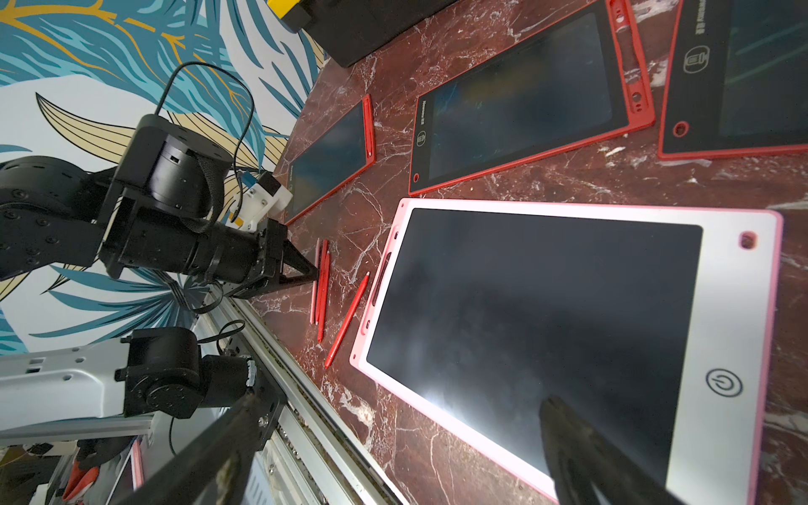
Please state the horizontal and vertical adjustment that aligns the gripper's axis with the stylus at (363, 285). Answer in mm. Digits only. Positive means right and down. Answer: [-43, 101]
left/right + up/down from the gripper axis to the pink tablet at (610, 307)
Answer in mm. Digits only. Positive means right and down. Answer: [141, 30]
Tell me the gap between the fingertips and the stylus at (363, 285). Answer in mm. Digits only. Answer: 249
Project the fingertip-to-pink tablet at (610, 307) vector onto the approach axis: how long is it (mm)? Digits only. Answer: 91
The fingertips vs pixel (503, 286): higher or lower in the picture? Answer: lower
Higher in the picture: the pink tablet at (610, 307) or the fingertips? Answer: the pink tablet at (610, 307)
